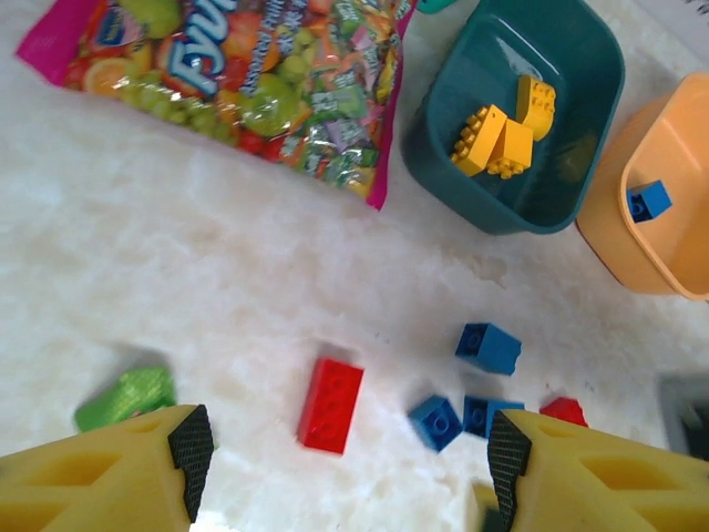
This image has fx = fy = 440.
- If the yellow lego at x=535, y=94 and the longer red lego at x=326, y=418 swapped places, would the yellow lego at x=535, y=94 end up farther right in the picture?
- no
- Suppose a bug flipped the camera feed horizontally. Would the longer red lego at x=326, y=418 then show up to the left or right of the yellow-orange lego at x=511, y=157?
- right
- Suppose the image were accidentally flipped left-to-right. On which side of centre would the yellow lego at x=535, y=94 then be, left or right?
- left
